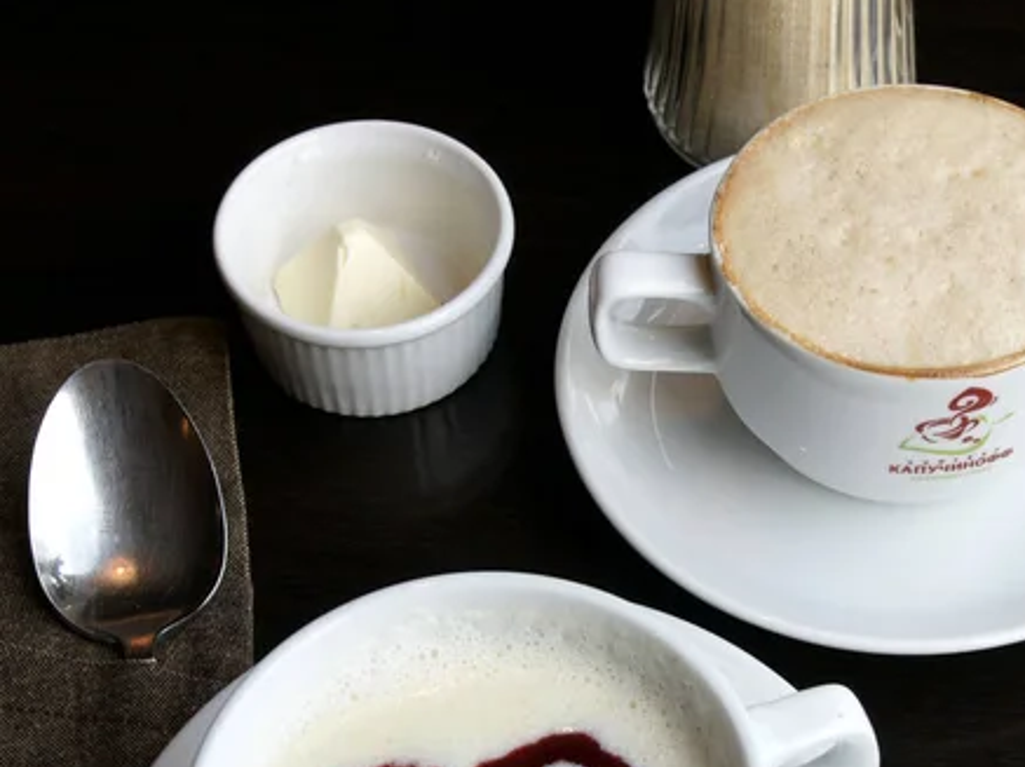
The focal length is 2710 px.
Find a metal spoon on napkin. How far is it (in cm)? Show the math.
Location: (125, 507)
Endpoints: (104, 360), (144, 657)
Size in pixels = √((144 - 104)² + (657 - 360)²) = 300 px
Physical size ≈ 7.1 cm
Distance = focal length · physical size / size in pixels = 2710 · 7.1 / 300 = 64.1 cm
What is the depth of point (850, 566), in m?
0.637
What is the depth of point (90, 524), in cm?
63.4
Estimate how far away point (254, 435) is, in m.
0.675
